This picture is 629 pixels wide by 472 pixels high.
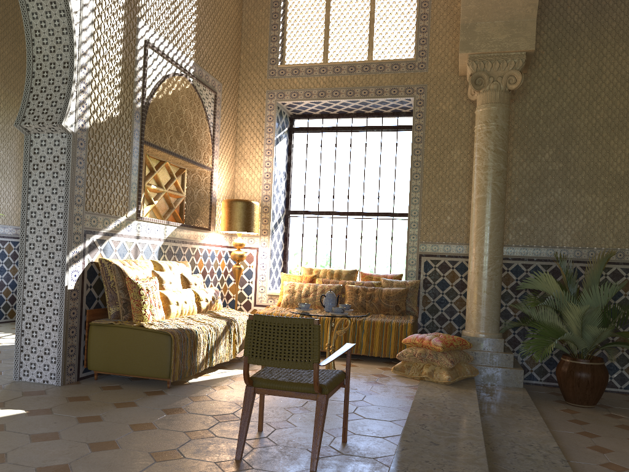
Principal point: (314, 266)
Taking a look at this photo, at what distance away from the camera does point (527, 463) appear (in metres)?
5.29

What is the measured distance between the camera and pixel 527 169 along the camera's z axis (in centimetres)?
1001

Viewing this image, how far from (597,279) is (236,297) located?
6.33 metres

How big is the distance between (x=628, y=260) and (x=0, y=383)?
9.91 meters

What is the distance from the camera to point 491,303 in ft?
30.5

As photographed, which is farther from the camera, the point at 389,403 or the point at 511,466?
the point at 389,403

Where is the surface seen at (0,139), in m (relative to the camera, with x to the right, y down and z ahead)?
(-6.82, -2.76, 11.81)

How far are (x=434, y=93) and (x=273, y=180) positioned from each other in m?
3.62

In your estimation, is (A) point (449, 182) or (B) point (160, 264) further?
(A) point (449, 182)

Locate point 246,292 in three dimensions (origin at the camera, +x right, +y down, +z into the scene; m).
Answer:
(-1.42, 0.55, 11.40)

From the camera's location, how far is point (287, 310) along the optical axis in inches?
401

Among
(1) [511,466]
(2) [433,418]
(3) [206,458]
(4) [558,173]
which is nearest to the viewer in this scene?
(3) [206,458]

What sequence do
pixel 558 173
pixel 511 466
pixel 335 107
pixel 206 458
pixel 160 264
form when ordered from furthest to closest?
1. pixel 335 107
2. pixel 558 173
3. pixel 160 264
4. pixel 511 466
5. pixel 206 458

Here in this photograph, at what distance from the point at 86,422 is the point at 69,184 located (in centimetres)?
295

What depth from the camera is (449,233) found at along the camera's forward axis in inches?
408

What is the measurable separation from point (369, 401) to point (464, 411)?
44.0 inches

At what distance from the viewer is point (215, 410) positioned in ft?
19.4

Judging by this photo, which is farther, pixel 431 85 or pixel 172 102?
pixel 431 85

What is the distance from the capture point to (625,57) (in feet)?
31.5

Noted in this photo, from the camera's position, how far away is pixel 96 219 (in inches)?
283

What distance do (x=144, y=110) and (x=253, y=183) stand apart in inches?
140

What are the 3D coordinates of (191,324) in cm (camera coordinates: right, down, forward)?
(-168, 79, 744)

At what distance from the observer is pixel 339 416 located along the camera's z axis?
594 cm
